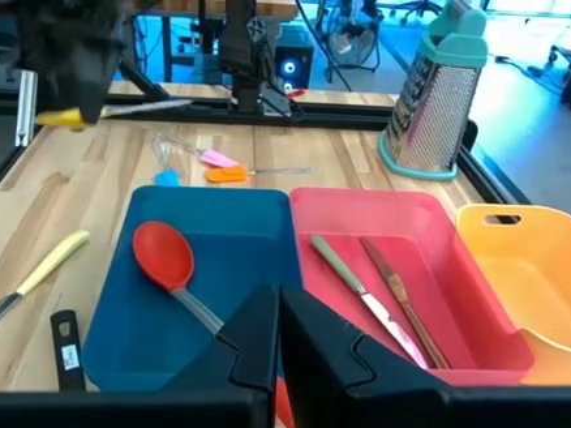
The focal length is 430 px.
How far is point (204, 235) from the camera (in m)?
0.54
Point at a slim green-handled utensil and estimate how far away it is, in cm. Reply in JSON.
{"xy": [395, 330], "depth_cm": 43.3}
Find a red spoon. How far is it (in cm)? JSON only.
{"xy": [163, 255], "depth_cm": 47.7}
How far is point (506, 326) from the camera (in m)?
0.38
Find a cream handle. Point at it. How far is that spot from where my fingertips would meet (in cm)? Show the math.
Where the fingertips would meet: pixel (285, 303), depth ≈ 10.9 cm
Cream handle: pixel (68, 245), depth ≈ 49.2 cm
Forward = object depth - fingertip depth = 49.2 - 10.9 = 38.3 cm
Right of the fingertips ≈ -21.5 cm
Down from the fingertips ≈ -0.1 cm
Straight-line distance = sqrt(forward^2 + right^2 + down^2) = sqrt(38.3^2 + (-21.5)^2 + (-0.1)^2) = 43.9 cm
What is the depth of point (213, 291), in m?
0.47
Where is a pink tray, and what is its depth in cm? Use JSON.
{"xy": [400, 219], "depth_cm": 53.9}
